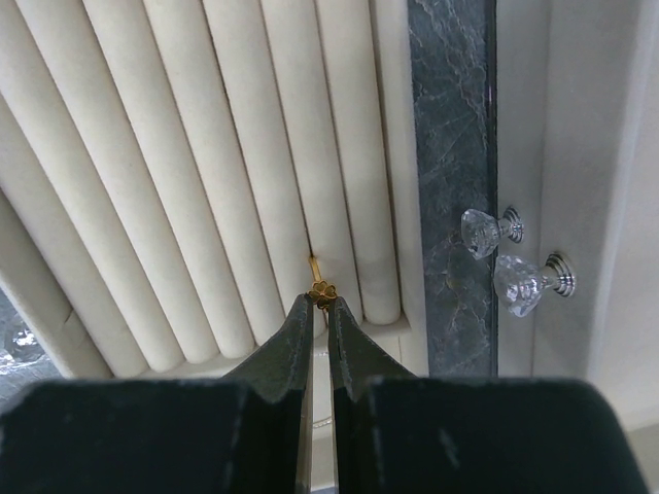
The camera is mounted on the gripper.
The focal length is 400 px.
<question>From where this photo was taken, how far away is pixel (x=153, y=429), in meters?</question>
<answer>0.03 m</answer>
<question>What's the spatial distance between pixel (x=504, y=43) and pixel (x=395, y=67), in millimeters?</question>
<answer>36 mm</answer>
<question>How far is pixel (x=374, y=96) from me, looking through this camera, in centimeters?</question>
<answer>13 cm</answer>
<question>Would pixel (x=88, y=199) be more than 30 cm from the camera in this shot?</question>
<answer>no</answer>
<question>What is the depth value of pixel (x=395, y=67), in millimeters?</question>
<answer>122 mm</answer>
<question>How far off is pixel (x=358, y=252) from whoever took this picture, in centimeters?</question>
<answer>15 cm</answer>
